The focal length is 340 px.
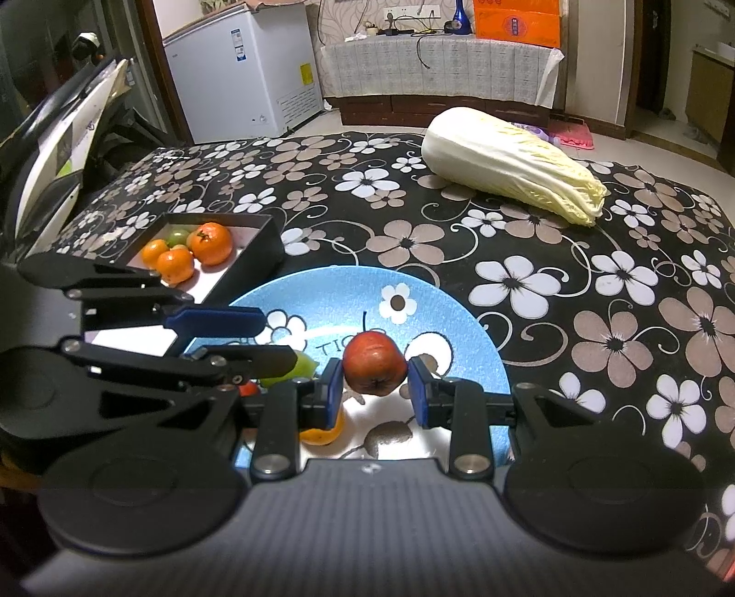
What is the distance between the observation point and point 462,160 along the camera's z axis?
1.050 feet

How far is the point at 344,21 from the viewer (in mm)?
1682

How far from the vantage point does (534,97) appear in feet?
4.263

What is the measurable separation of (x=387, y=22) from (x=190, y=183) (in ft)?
6.022

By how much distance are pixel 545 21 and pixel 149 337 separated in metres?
1.688

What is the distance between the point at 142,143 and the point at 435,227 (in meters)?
1.495

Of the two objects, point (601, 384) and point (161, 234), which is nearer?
point (601, 384)

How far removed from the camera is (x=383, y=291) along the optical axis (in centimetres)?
23.3

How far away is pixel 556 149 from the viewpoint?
0.287 metres

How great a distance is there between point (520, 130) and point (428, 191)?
12.2 cm

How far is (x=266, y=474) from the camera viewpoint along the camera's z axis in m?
0.052

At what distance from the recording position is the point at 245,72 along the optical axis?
59.91 inches

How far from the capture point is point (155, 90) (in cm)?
173.6

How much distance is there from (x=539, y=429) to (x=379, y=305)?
17.5 centimetres

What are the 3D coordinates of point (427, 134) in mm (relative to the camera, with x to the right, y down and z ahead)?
(58, -156, 334)

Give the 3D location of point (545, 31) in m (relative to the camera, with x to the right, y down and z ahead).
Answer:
(0.754, -1.096, 1.042)

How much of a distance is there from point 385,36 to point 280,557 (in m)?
2.025

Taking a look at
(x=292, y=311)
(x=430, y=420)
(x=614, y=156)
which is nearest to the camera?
(x=430, y=420)

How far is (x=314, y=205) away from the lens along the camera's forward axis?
0.371 metres

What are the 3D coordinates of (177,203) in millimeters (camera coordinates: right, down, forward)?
(-296, -119, 446)

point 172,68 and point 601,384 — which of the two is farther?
point 172,68

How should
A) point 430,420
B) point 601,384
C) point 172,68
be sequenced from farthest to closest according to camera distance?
point 172,68 > point 601,384 > point 430,420

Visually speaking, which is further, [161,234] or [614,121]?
[614,121]
